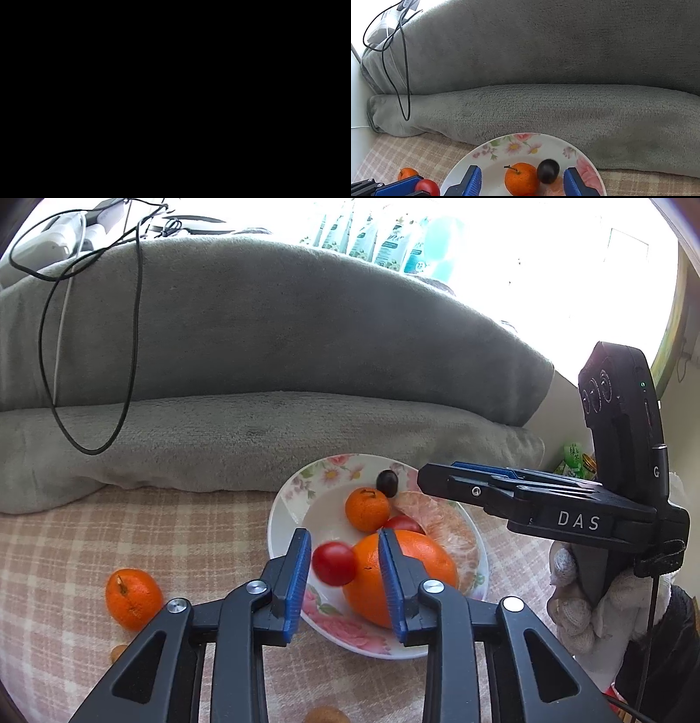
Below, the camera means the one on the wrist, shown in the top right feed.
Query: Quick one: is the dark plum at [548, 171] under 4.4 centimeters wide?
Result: yes
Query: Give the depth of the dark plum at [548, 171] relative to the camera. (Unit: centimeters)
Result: 16.4 centimeters
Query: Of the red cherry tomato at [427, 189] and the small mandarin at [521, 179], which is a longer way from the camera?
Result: the small mandarin
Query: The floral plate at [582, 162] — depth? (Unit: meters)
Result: 0.167 meters
